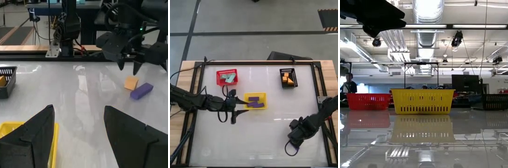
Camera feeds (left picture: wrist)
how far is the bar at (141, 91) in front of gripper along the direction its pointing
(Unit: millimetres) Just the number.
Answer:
328
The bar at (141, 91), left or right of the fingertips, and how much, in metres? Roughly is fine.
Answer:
0.22 right
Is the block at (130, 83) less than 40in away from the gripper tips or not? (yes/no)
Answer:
yes
